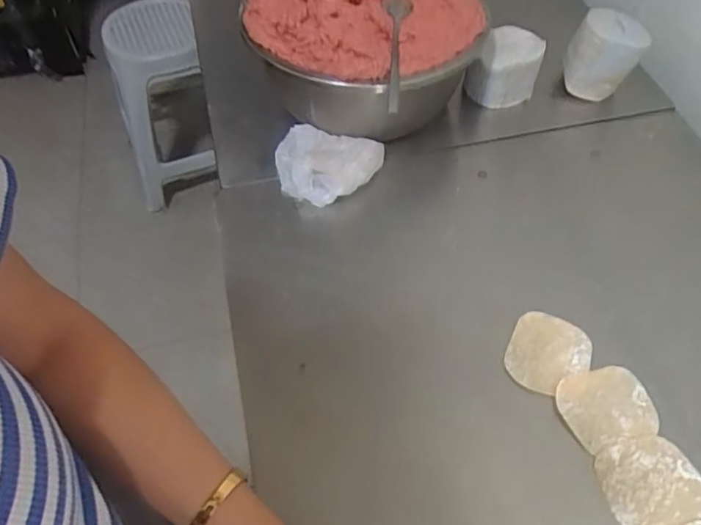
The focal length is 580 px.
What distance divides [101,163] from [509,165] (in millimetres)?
1476

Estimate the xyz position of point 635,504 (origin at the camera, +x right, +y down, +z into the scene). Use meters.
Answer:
(0.234, 0.199, 0.476)

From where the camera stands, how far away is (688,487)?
483 mm

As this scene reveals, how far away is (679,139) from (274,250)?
516mm

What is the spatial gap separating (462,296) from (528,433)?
14.8cm

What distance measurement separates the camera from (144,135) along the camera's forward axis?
5.129 feet

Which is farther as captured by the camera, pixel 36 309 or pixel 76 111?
pixel 76 111

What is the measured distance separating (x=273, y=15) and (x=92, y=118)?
1549 mm

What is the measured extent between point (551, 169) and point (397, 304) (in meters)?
0.279

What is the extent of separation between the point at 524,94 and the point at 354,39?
262mm

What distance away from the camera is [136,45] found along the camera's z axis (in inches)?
56.20

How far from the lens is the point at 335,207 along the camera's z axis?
66.4cm

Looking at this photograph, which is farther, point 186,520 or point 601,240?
point 601,240

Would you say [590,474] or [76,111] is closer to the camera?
[590,474]

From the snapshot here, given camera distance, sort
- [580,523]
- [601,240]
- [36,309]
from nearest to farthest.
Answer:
[36,309] → [580,523] → [601,240]

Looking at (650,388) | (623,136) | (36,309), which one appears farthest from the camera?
(623,136)

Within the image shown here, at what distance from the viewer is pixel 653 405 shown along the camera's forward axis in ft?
1.743

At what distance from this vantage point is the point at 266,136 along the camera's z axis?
2.394 ft

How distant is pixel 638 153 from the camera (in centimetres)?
71.2

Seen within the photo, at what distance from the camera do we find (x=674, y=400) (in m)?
0.534

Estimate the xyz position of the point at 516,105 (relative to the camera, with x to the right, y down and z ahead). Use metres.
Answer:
(0.219, -0.206, 0.763)

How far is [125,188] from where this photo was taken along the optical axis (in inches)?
69.94

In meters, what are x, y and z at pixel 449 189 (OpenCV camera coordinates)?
(0.116, -0.086, 0.680)
